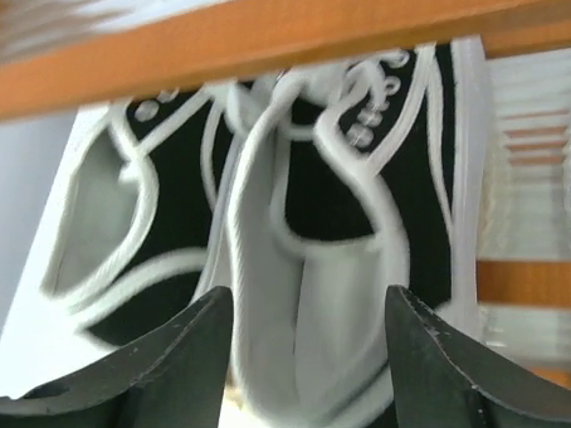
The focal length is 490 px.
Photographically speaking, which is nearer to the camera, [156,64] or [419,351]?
[419,351]

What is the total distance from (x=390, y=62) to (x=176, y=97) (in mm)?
101

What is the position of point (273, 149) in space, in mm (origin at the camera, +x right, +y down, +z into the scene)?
(-5, -26, 202)

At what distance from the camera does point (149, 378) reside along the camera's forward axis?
8.0cm

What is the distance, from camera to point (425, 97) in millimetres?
195

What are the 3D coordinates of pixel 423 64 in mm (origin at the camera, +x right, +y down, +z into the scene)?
(57, -61, 201)

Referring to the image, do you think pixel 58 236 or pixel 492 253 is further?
pixel 492 253

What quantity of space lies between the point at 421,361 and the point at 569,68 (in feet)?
0.988

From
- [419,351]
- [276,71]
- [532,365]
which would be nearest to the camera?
[419,351]

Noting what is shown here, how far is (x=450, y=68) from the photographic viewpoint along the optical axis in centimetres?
20.3

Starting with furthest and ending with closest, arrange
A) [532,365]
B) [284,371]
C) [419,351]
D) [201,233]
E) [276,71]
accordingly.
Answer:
1. [532,365]
2. [201,233]
3. [284,371]
4. [276,71]
5. [419,351]

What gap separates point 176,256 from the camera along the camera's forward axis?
0.226 meters

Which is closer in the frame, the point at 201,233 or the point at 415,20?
the point at 415,20

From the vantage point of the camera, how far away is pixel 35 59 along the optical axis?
178 millimetres

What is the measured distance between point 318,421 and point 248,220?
7.4cm

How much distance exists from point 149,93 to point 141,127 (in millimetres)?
80

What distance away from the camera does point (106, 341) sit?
0.740ft

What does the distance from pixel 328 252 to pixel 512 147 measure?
216 millimetres

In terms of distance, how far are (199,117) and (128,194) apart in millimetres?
59

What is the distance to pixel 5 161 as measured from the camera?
694 mm

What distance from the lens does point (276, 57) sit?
12.1 cm

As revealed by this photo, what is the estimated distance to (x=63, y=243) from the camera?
240 mm

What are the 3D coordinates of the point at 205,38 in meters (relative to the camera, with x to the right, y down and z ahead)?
(-0.021, -0.046, 0.133)
